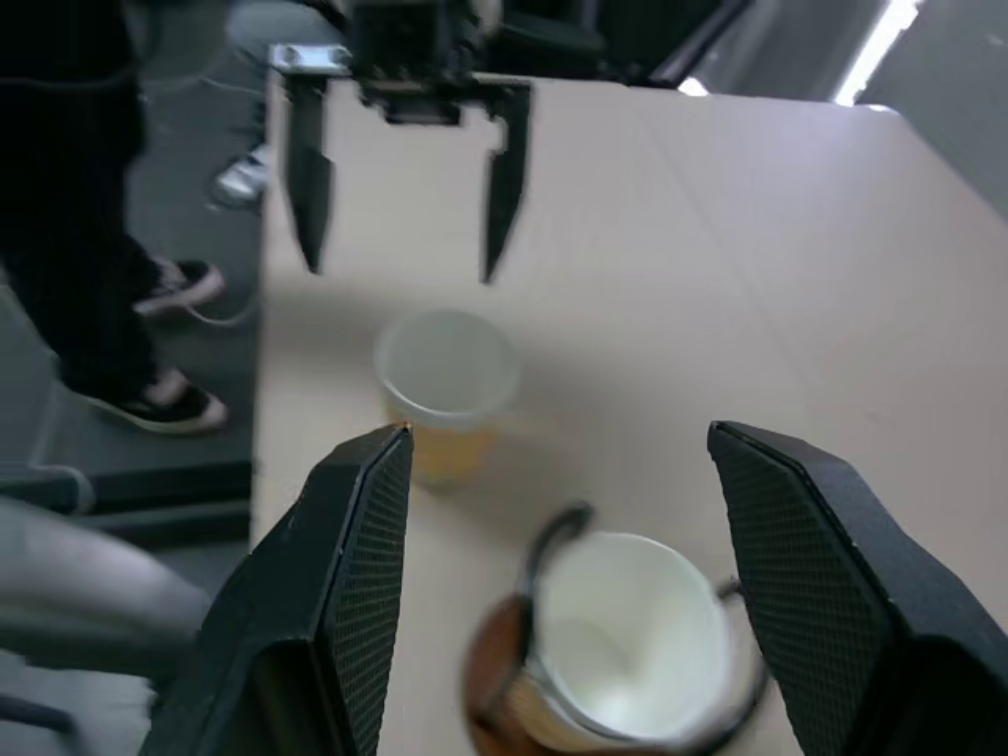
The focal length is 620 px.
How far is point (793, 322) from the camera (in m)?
0.523
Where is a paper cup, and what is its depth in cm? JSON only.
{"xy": [449, 370], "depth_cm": 36.2}
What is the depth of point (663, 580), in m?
0.260
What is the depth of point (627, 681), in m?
0.310
